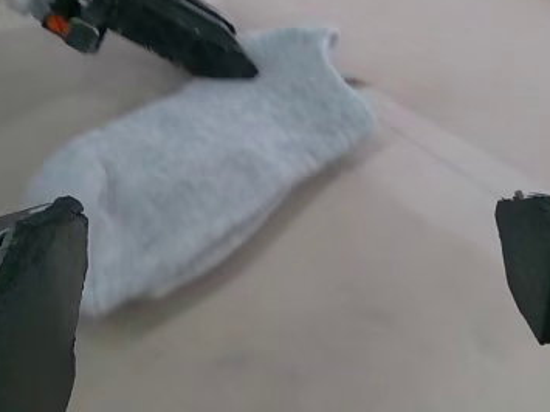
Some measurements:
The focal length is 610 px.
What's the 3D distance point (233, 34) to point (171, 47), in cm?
3.4 cm
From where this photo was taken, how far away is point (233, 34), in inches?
11.6 in
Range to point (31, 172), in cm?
23.7 cm
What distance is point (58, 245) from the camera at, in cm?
8.5 cm
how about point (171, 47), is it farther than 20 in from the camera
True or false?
False
